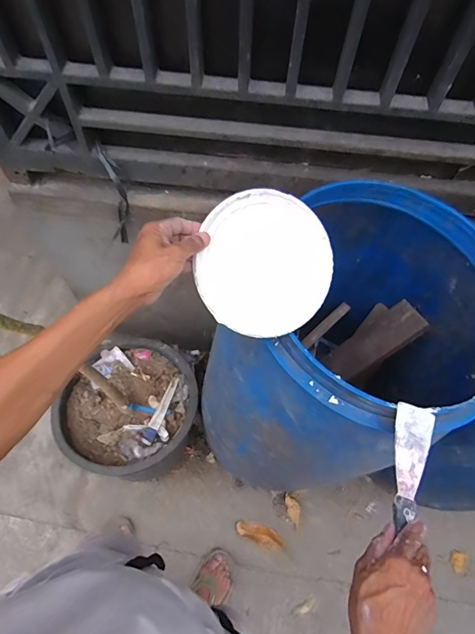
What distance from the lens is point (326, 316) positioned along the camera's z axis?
1076 mm

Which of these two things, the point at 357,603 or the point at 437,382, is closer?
the point at 357,603

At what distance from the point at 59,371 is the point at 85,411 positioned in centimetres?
86.2

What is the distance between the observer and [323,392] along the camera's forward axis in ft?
1.649

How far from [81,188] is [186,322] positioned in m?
0.731

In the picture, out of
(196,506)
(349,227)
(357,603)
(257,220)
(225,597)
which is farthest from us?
(196,506)

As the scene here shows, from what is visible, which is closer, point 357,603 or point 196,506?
point 357,603

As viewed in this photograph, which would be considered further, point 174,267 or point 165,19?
point 165,19

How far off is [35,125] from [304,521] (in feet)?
4.261

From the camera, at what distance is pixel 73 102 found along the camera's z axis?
0.690m

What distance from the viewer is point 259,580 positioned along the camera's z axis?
1166 millimetres

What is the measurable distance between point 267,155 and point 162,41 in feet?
0.886

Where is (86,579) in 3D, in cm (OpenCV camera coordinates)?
(-13.9, 24.1, 35.2)

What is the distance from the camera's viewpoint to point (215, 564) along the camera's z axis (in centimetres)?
114.3

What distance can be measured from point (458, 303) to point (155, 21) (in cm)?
72.7

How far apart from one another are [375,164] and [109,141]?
54.2 cm

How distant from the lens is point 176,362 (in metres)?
1.214

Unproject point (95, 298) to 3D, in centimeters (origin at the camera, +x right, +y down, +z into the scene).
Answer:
(-13.7, -1.8, 36.9)

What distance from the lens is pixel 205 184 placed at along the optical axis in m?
0.804

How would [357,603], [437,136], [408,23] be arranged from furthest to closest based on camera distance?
[437,136], [408,23], [357,603]

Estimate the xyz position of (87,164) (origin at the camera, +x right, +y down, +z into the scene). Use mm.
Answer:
(-321, -327, 816)

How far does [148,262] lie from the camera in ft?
1.287

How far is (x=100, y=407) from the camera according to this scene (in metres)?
1.137
